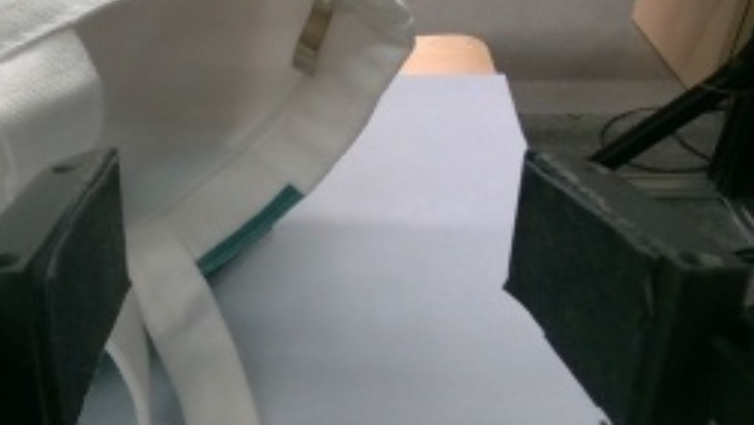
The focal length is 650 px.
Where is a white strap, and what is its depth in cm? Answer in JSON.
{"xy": [184, 321], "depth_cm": 21.0}
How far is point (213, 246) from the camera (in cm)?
21.8
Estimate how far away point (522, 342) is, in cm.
23.5
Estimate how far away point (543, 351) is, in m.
0.231
